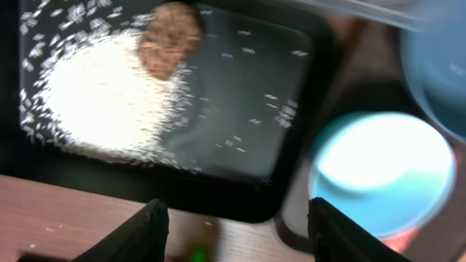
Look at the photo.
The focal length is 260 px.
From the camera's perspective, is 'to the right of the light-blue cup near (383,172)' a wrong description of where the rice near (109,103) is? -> Yes
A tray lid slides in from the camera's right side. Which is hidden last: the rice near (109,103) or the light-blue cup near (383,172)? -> The rice
